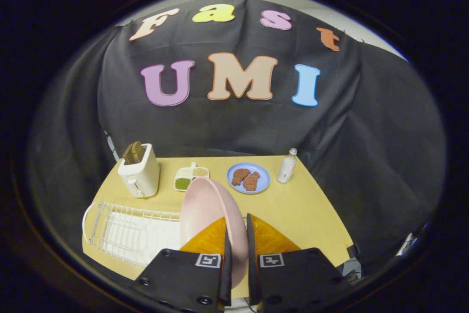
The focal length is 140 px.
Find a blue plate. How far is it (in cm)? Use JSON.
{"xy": [262, 183], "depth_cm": 61.3}
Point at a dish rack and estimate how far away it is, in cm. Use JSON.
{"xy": [133, 231], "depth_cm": 32.6}
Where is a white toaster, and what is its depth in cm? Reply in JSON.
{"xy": [139, 174], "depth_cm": 41.6}
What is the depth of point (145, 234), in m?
0.334
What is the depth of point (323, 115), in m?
0.722
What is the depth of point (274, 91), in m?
0.661
